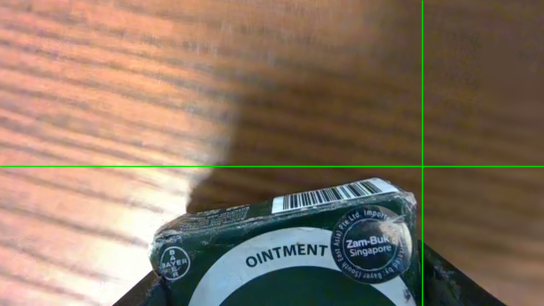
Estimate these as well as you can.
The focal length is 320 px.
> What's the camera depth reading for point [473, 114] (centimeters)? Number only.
8.9
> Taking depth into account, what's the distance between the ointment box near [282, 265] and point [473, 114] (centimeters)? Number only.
6.8
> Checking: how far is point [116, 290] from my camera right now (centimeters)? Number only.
10.8
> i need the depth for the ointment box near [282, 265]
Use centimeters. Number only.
6.8
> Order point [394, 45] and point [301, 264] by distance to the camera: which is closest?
point [301, 264]
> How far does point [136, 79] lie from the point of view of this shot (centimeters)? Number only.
9.8
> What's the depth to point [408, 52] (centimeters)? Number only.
8.9
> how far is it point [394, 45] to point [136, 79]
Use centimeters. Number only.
7.5
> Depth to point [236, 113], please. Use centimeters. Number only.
9.6
